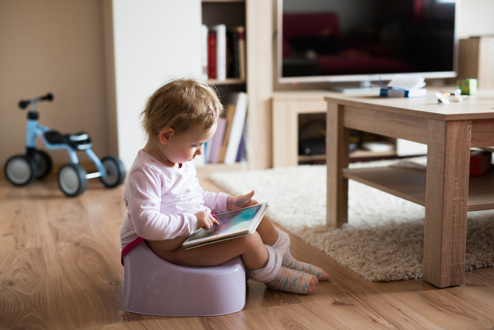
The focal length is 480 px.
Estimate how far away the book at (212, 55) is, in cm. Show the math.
Opposite edges: (212, 30), (211, 79)
Real size ≈ 27.9 cm
Apparent size = √((212 - 211)² + (79 - 30)²) = 49 px
Depth = focal length · real size / apparent size = 480 · 27.9 / 49 = 273.3 cm
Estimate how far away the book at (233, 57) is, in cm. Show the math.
Opposite edges: (233, 30), (233, 78)
Real size ≈ 27.3 cm
Apparent size = 78 - 30 = 48 px
Depth = focal length · real size / apparent size = 480 · 27.3 / 48 = 273.0 cm
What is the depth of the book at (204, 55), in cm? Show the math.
Opposite edges: (204, 24), (204, 79)
Real size ≈ 30.6 cm
Apparent size = 79 - 24 = 55 px
Depth = focal length · real size / apparent size = 480 · 30.6 / 55 = 267.1 cm
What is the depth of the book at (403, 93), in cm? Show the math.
Opposite edges: (379, 92), (426, 92)
Real size ≈ 16.3 cm
Apparent size = 426 - 379 = 47 px
Depth = focal length · real size / apparent size = 480 · 16.3 / 47 = 166.5 cm
